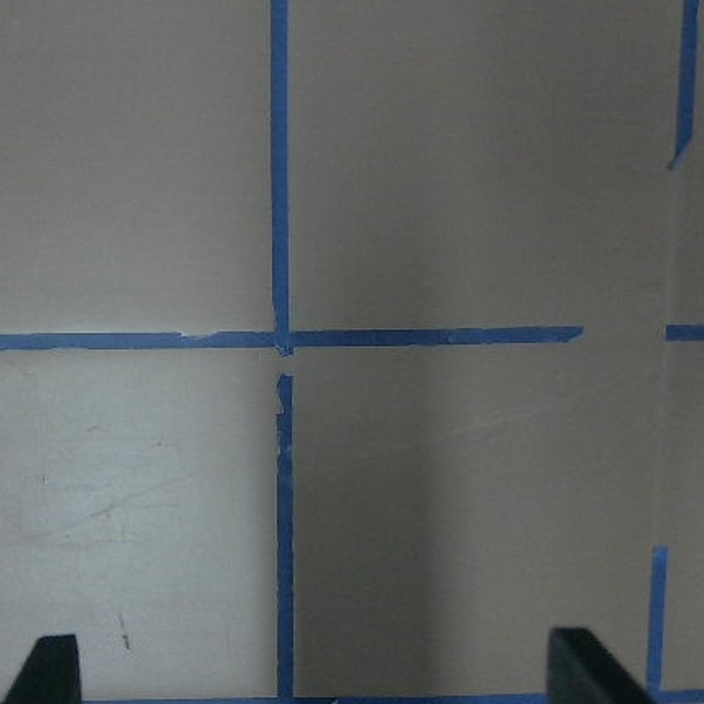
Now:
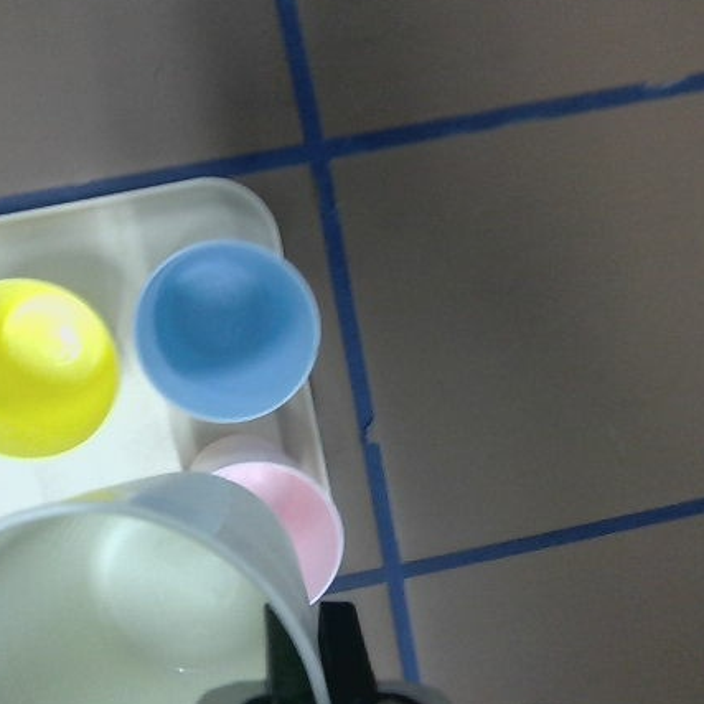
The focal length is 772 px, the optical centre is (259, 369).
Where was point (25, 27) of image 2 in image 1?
out of view
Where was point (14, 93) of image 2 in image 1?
out of view
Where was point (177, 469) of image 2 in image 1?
out of view
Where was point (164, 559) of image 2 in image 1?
out of view
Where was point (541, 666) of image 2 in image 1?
out of view
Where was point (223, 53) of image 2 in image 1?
out of view
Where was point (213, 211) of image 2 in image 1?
out of view
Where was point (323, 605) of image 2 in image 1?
on the gripper
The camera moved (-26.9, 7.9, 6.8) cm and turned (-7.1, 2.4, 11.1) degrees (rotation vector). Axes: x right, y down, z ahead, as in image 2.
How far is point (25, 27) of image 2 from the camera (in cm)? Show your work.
In image 1: out of view, so can't triangulate
Depth by eye ≈ 35.1 cm
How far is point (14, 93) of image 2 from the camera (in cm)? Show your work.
In image 1: out of view, so can't triangulate
Depth by eye ≈ 35.8 cm
